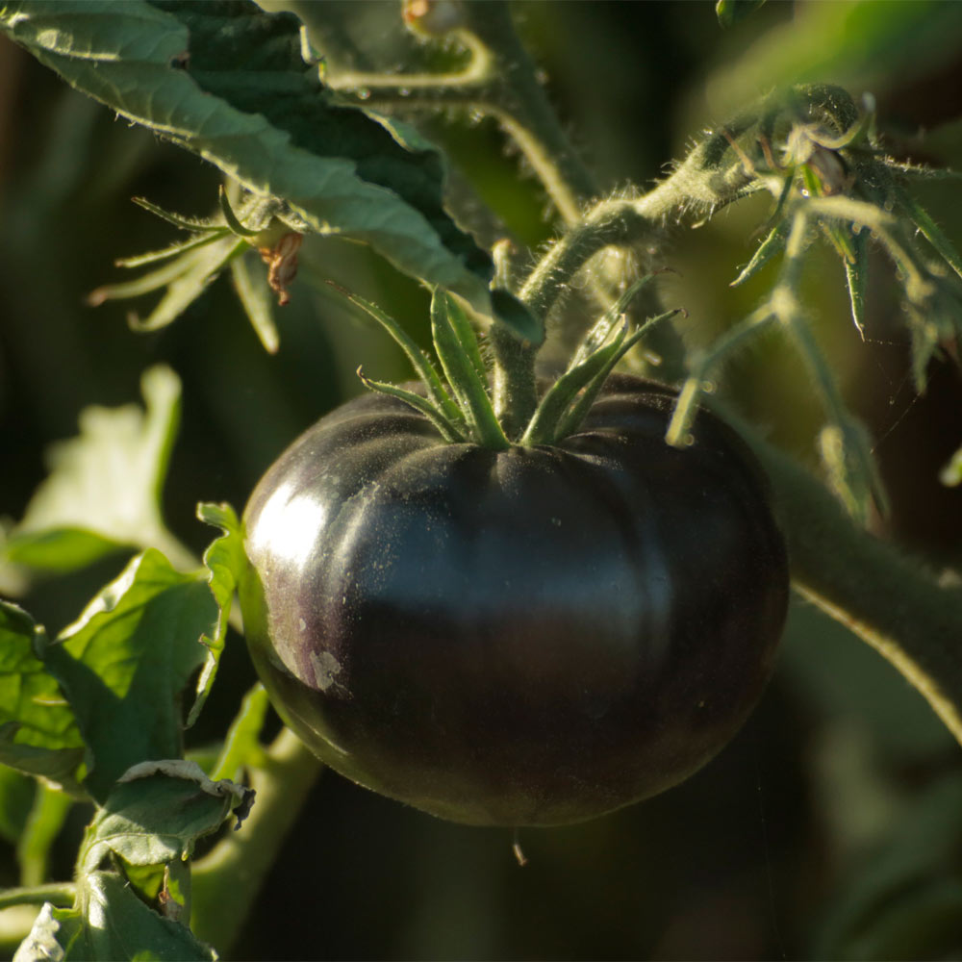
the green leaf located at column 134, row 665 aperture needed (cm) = 2
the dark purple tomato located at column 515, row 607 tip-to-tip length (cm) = 7
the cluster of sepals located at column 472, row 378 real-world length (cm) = 4
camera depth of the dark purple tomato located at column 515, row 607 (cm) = 23
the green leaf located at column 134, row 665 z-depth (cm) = 27
